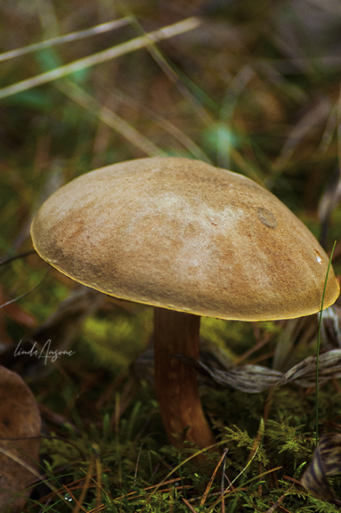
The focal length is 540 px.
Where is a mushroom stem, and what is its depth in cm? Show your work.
Location: (179, 377)
Opposite edges: (169, 310), (183, 447)
Span in the image = sqrt((183 - 169)**2 + (447 - 310)**2) = 138 px
Actual span ~ 3.9 cm
Distance = focal length * actual span / span in the image = 540 * 3.9 / 138 = 15.3 cm
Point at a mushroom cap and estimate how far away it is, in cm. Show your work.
Location: (184, 242)
Opposite edges: (39, 212), (335, 278)
Span in the image = sqrt((335 - 39)**2 + (278 - 212)**2) = 303 px
Actual span ~ 7.1 cm
Distance = focal length * actual span / span in the image = 540 * 7.1 / 303 = 12.7 cm
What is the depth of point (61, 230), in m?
0.130
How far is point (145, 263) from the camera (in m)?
0.118
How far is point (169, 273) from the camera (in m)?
0.117
